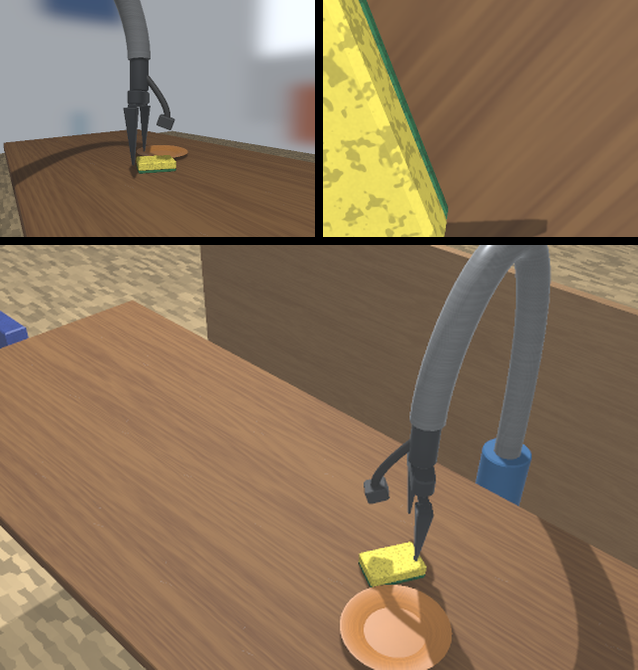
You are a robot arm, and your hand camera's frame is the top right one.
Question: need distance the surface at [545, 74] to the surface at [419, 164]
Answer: 3.9 cm

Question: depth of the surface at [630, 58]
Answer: 10.7 cm

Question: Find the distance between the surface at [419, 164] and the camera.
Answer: 10.1 cm

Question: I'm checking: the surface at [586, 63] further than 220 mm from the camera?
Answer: no

